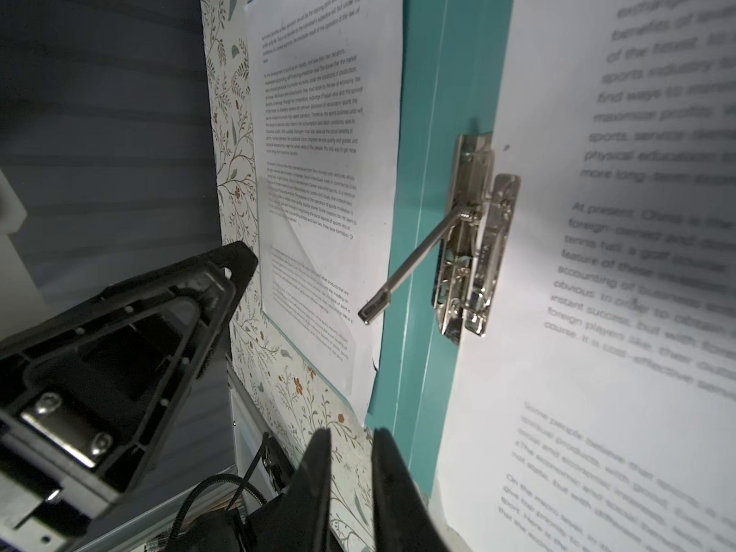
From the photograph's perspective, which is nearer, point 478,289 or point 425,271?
point 478,289

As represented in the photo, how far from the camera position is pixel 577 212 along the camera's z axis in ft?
0.385

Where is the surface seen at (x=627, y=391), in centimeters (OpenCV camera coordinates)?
(9.1, 3.8, 11.6)

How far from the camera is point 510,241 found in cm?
13.8

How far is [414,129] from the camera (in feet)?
0.546

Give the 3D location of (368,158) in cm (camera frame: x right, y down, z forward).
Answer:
(0.0, -7.0, 19.7)

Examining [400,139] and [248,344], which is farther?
[248,344]

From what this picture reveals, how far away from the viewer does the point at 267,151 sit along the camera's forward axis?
0.303 meters

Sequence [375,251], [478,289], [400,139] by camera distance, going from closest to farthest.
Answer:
[478,289], [400,139], [375,251]

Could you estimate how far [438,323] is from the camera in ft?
0.581

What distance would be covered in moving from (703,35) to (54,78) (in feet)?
1.810

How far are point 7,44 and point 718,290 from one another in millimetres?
593

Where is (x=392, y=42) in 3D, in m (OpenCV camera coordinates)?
(0.013, -0.118, 0.167)

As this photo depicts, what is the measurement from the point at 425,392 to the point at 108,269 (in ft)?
1.598

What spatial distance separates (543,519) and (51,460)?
0.654 ft

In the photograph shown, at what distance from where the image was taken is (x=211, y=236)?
0.517 meters

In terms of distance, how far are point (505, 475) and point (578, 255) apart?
0.363 feet

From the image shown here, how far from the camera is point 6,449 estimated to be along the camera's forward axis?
0.316 feet

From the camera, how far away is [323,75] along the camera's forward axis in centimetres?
21.8

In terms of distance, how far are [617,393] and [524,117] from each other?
0.103 meters

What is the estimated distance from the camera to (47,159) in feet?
1.184

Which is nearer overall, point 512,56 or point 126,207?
point 512,56

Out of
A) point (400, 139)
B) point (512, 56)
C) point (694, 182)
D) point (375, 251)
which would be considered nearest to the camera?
point (694, 182)
